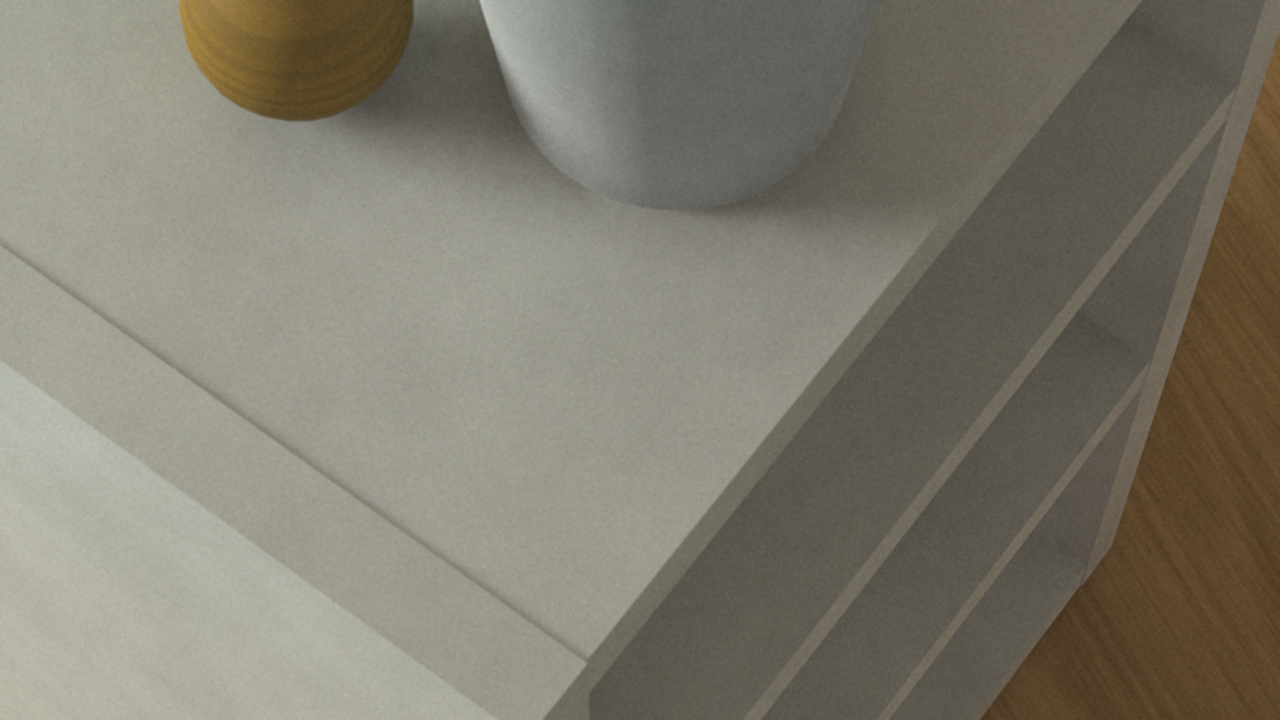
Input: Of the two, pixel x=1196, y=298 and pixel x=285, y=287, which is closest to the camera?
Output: pixel x=285, y=287
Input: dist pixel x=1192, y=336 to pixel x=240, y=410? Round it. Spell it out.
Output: fifty-six centimetres
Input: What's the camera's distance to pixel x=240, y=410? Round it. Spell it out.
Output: sixty centimetres
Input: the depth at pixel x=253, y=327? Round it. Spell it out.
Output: sixty-one centimetres
